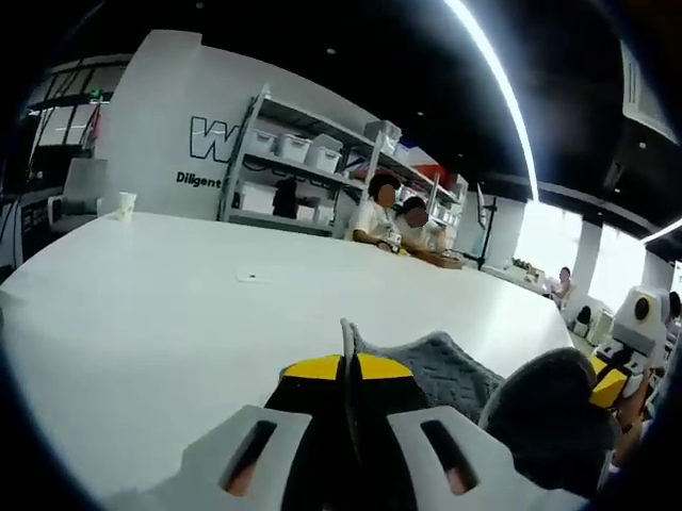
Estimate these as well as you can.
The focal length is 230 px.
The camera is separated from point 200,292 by 0.26m.
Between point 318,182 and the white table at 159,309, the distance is 2.87m.
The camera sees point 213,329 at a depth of 0.20m.
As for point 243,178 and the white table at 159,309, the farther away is point 243,178.
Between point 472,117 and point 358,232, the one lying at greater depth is point 472,117.
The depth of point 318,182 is 2.87m.
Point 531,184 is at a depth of 3.15m.
